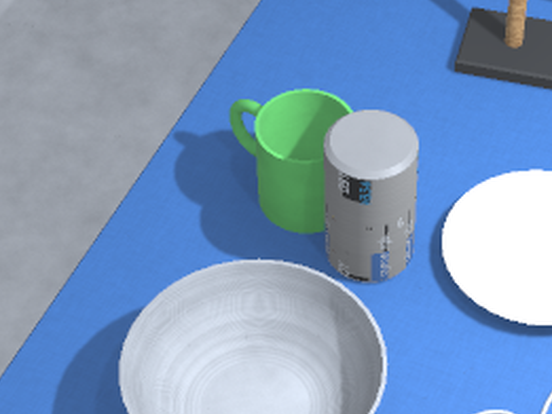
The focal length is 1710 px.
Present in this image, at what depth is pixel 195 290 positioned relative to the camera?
120.2 cm

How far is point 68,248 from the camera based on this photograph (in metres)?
2.288

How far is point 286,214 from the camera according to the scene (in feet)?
4.195

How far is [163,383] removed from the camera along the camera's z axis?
1184 millimetres

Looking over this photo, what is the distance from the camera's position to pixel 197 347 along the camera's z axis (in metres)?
1.207

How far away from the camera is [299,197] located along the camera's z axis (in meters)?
1.259
